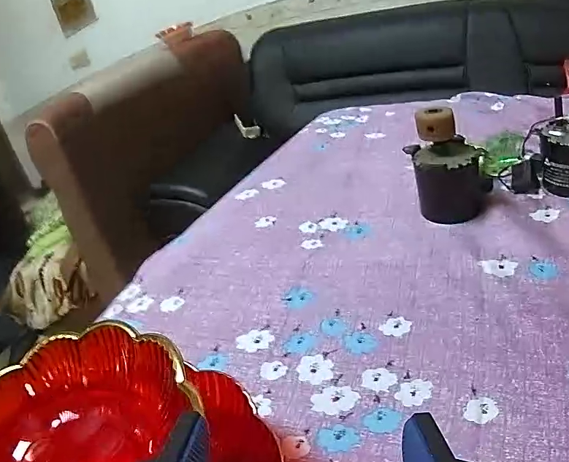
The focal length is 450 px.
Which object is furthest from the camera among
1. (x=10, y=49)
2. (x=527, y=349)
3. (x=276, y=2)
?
(x=10, y=49)

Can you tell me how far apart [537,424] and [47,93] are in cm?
306.8

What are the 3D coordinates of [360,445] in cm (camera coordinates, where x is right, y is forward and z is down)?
(3.9, 21.1, 11.0)

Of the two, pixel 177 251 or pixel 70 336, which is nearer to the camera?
pixel 70 336

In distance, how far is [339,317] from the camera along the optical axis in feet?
0.994

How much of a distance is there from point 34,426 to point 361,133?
0.528 meters

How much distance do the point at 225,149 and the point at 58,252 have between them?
761mm

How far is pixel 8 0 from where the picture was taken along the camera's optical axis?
221.1 cm

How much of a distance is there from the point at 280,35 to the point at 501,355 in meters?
1.614

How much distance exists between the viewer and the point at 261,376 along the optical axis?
0.275 m

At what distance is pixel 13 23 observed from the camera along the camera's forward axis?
7.591 feet

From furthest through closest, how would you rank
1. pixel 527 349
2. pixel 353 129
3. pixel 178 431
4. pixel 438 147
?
pixel 353 129 → pixel 438 147 → pixel 527 349 → pixel 178 431

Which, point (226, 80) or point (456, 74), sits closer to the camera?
point (456, 74)

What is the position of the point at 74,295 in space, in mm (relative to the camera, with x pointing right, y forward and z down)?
(-770, 1503, 211)

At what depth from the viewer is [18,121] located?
2.790 meters

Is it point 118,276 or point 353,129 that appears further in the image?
point 118,276

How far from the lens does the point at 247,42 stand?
1.859 m

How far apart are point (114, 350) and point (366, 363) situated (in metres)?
0.150

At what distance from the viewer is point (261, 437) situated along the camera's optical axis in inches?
7.06

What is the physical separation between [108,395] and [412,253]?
24.7cm

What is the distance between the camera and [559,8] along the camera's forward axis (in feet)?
3.622

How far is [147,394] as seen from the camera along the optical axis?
0.174 metres

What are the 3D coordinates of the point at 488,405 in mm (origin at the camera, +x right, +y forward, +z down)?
(108, 207, 89)
